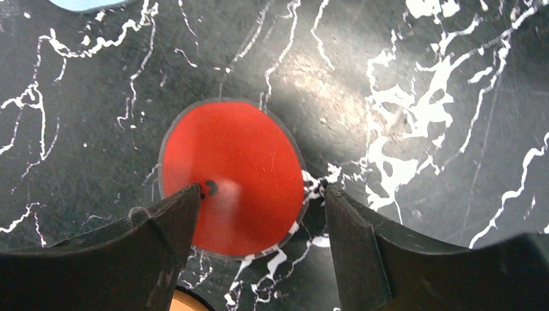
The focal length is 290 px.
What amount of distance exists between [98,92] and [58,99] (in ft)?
0.074

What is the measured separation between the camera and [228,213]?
6.08 inches

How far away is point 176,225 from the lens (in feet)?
0.373

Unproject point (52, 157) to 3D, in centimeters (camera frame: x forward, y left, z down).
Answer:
(15.7, 12.3, 0.1)

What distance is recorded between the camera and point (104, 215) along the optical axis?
0.161m

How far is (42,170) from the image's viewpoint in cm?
15.8

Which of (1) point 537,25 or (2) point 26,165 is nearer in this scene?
(1) point 537,25

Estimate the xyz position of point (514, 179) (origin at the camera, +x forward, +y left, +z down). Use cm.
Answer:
(14.7, -12.6, 1.3)

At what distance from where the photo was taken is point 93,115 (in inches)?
5.99

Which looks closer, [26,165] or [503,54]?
[503,54]

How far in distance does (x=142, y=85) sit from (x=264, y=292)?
5.23 inches

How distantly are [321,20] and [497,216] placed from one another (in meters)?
0.139

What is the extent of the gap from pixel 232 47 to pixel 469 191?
14.4 centimetres

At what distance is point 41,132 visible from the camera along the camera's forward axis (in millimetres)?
155

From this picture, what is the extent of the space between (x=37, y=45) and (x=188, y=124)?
0.089 meters

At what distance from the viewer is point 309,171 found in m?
0.152

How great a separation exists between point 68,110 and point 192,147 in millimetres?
71

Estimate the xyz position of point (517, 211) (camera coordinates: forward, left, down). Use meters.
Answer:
(0.150, -0.129, 0.030)

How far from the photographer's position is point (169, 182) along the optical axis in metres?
0.154

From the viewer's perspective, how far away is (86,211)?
0.161 m
